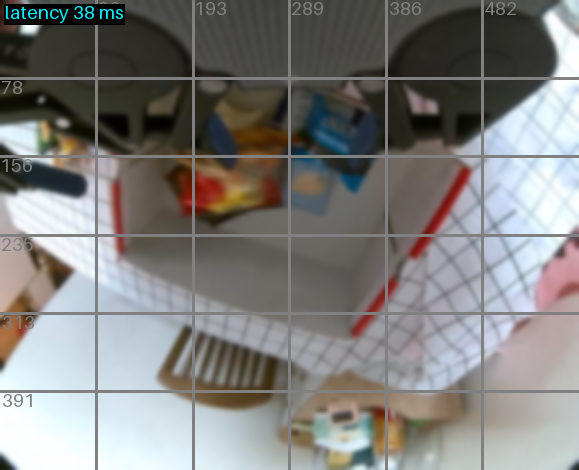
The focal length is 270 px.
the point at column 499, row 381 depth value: 0.37 metres.
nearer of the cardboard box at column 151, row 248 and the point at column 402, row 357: The cardboard box at column 151, row 248.
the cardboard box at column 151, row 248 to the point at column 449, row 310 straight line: 0.40 metres.
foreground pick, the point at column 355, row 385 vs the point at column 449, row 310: The point at column 449, row 310.
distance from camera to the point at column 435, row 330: 0.35 metres.
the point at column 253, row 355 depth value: 0.84 metres.
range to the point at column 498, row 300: 0.29 metres.
